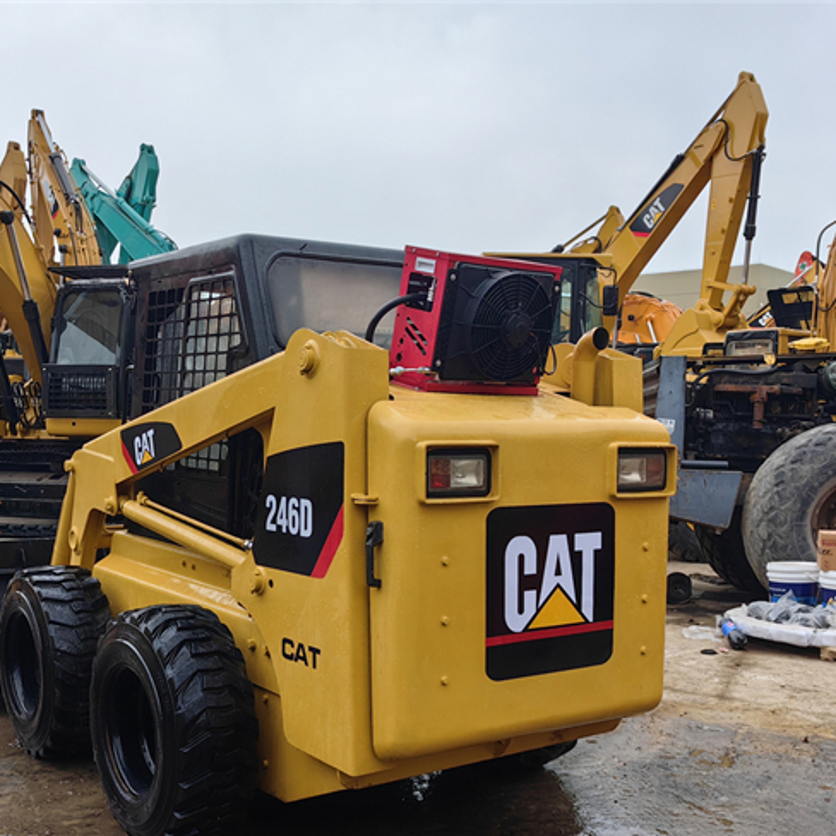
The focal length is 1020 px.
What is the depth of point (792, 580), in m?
6.078
